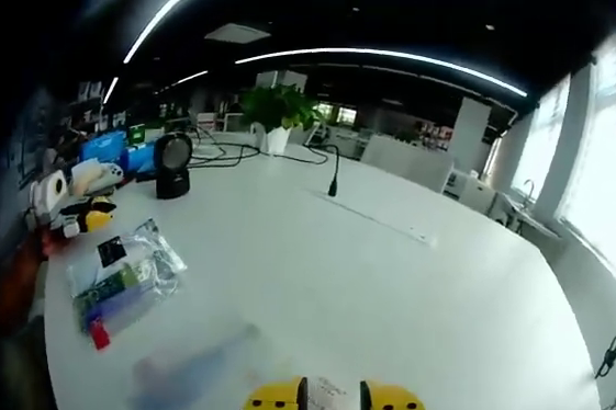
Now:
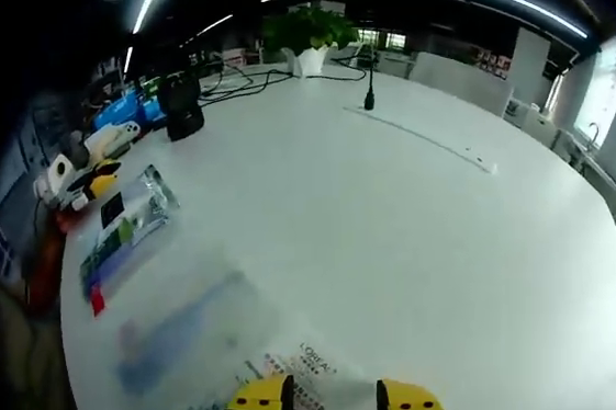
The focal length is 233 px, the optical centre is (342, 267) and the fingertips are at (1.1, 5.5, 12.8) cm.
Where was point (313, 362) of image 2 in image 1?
[329, 387]
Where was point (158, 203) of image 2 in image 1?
[162, 258]
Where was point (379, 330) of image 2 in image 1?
[369, 364]
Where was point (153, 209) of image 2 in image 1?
[157, 263]
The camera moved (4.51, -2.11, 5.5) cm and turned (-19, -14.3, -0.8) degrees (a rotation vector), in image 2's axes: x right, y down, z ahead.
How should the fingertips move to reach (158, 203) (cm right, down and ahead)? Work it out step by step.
Same point in image 1: (162, 258)
Lens distortion: too large to triangulate
Depth by eye: about 19.1 cm
Right of the camera: about -20.4 cm
Down from the camera: about -7.2 cm
Offset = (right, down, depth) - fingertips = (-20.4, -7.2, 19.1) - (1.1, 5.5, 12.8) = (-21.5, -12.7, 6.3) cm
Between the fingers? no
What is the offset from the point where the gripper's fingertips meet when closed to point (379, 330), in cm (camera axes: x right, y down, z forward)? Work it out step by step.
Same point in image 1: (369, 364)
Lens distortion: too large to triangulate
Depth by eye: about 14.1 cm
Right of the camera = (x - centre x) * depth / focal length = (379 - 342) * 14.1 / 233 = 2.2 cm
Down from the camera = (y - centre y) * depth / focal length = (330 - 267) * 14.1 / 233 = 3.8 cm
Offset = (right, down, depth) - fingertips = (2.2, 3.8, 14.1) - (1.1, 5.5, 12.8) = (1.1, -1.7, 1.3) cm
Between the fingers? maybe
